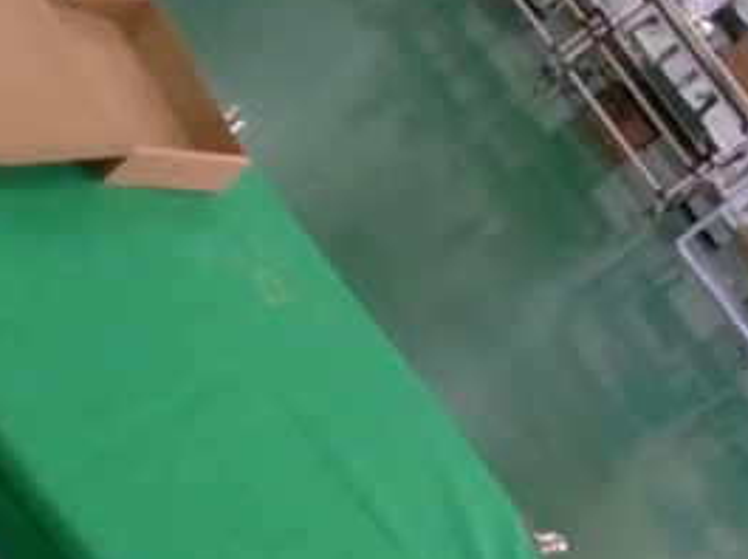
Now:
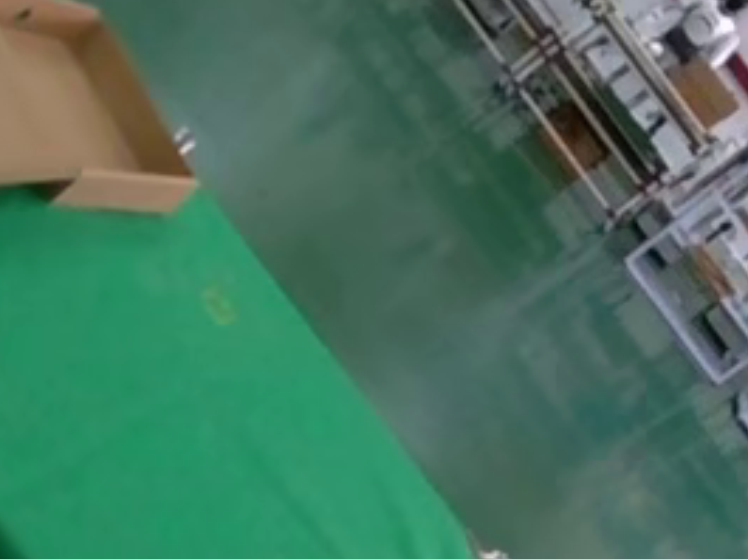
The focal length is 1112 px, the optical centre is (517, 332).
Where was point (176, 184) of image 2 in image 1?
[228, 162]
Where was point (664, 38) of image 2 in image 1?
[714, 16]
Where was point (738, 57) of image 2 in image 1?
out of view
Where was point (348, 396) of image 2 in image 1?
[401, 376]
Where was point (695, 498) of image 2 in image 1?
out of view
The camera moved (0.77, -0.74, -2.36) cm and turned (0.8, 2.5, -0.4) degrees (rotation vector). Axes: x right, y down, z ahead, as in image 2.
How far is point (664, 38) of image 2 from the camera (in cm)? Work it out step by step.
In image 1: (714, 16)
Lens distortion: small
Corrected for the turn = (714, 16) rotated by (-0.8, -2.5, 0.4) degrees = (666, 36)
Disparity in x = 666 - 664 = 2 px, too small to triangulate
Estimated depth ≈ 710.4 cm
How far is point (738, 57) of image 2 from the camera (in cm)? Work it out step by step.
In image 1: out of view, so can't triangulate
Estimated depth ≈ 765.6 cm
